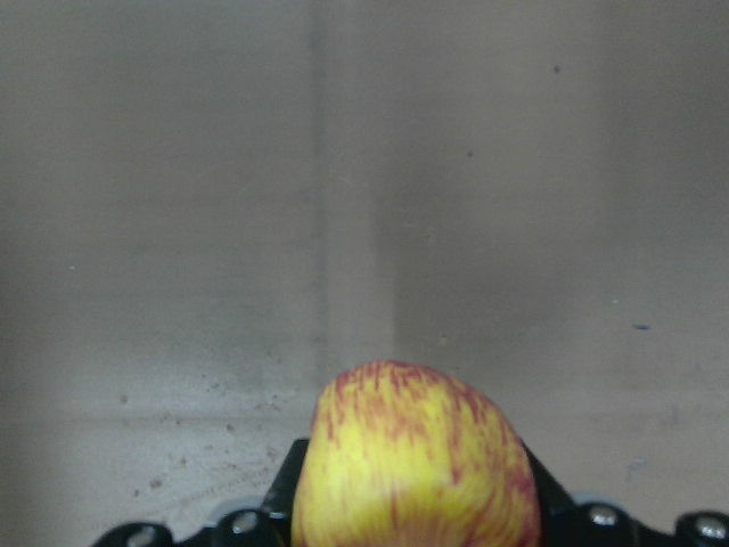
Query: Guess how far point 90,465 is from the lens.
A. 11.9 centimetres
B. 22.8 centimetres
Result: B.
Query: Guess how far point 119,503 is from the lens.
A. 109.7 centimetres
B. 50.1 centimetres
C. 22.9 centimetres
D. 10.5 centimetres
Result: C.
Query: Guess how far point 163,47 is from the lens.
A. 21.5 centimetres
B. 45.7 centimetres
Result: A.
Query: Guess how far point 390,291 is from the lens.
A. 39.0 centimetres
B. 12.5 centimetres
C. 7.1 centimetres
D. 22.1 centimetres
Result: D.
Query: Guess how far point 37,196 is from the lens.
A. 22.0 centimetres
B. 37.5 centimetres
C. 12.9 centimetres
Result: A.
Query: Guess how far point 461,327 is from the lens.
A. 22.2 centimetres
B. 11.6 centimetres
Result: A.
